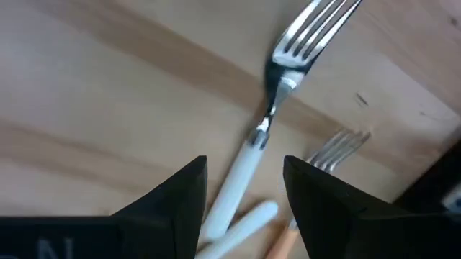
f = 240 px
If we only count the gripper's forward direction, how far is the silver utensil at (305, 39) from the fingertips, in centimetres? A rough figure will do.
About 4 cm.
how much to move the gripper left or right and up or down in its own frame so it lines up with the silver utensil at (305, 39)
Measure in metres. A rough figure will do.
Right 0.03 m, up 0.06 m.
